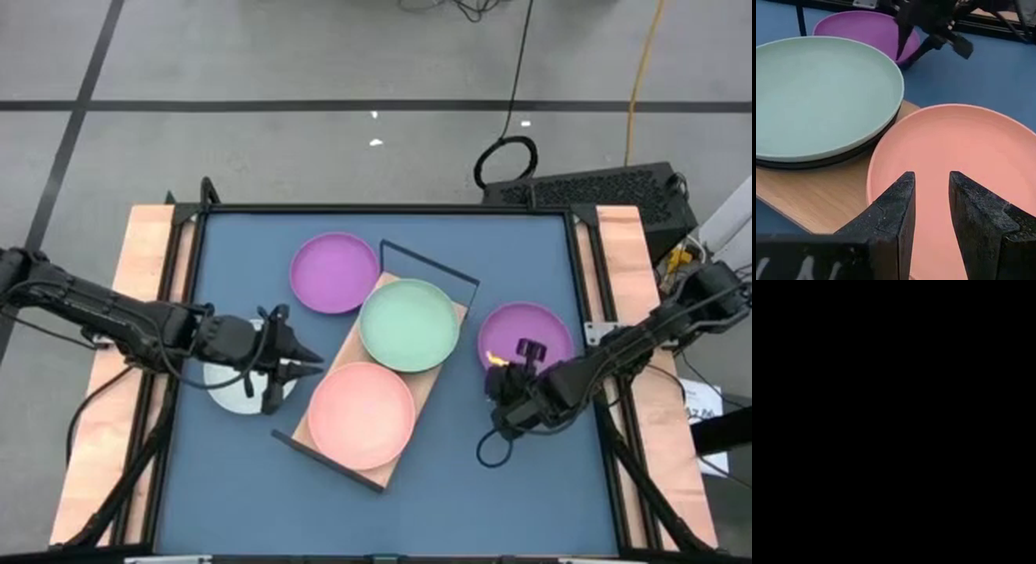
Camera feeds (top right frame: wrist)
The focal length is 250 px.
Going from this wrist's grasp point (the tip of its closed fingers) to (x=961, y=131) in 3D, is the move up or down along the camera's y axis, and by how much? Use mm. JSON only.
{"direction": "up", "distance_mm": 29}

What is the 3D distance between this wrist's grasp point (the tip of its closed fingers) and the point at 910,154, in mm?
142

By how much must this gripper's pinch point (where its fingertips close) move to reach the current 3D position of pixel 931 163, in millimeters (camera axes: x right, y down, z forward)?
(20, 4, 149)

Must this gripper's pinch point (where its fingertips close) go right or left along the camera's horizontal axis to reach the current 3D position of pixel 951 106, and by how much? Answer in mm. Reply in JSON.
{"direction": "right", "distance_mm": 39}

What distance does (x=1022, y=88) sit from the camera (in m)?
0.456

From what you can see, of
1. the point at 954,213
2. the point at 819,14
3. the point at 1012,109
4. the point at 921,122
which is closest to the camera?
the point at 954,213

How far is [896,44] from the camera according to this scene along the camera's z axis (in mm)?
495

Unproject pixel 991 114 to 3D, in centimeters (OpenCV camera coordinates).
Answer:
(9.5, -2.6, 24.7)

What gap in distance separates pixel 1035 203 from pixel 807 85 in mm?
279

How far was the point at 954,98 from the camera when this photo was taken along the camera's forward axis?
41.7cm

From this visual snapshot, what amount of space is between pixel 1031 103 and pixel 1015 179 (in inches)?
9.45

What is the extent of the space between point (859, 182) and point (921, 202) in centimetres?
6.4

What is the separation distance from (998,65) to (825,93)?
369mm

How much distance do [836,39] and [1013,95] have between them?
0.315 m

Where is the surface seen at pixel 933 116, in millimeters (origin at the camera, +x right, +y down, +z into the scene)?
(38, -23, 252)

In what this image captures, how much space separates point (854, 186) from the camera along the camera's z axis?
253 mm

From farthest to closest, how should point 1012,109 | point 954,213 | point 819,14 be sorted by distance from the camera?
point 819,14
point 1012,109
point 954,213

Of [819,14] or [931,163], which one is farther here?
[819,14]

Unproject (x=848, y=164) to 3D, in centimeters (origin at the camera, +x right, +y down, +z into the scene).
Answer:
(-5.0, 2.6, 26.8)

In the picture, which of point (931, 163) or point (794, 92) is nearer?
point (931, 163)

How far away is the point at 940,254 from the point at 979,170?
0.094 meters

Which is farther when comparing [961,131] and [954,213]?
[961,131]

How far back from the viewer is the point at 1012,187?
24.7 centimetres

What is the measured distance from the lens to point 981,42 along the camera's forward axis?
0.557 meters

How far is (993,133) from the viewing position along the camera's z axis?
0.259 metres

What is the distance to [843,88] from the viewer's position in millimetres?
300

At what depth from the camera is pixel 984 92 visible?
1.434 feet
